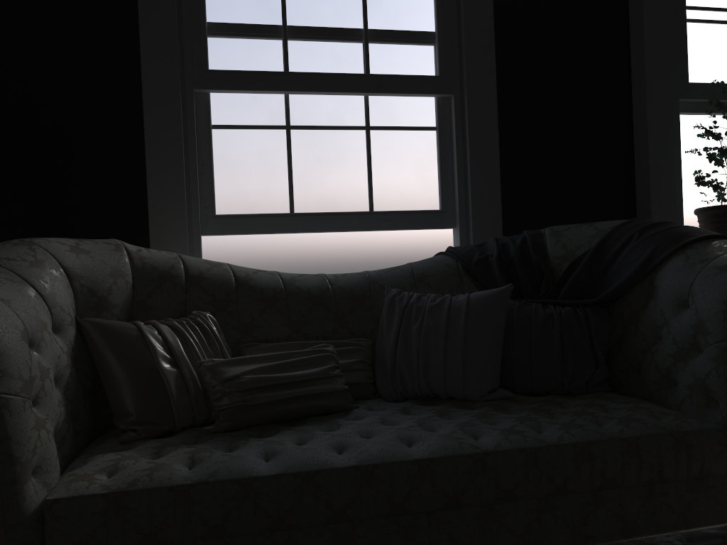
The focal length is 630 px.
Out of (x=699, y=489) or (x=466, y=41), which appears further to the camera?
(x=466, y=41)

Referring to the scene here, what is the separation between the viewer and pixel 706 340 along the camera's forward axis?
2083 millimetres

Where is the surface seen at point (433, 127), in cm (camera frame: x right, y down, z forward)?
(38, -87, 346)

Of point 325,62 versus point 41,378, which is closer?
point 41,378

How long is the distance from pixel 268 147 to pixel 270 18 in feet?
2.15

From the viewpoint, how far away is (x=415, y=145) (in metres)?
3.45

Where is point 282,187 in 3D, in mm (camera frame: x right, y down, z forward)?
(-425, -509, 3289)

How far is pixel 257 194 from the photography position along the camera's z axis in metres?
3.26

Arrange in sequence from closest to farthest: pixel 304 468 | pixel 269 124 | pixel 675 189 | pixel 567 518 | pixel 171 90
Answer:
1. pixel 304 468
2. pixel 567 518
3. pixel 171 90
4. pixel 269 124
5. pixel 675 189

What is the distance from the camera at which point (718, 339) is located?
203 cm

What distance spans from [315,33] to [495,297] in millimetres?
1749

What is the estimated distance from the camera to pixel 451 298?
2.54 metres

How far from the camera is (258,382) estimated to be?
2.09 metres

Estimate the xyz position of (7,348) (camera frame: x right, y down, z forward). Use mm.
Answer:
(-907, 161, 1603)

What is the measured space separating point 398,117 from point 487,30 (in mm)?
674

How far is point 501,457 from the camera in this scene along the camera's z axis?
182cm

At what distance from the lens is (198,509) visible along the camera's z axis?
64.3 inches

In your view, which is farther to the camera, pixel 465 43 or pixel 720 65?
pixel 720 65

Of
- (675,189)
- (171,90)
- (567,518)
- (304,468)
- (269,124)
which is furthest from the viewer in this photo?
(675,189)

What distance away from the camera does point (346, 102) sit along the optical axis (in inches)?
132

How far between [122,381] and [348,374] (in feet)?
2.73

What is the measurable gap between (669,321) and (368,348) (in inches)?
44.5

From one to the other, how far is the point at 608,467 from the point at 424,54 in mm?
2386
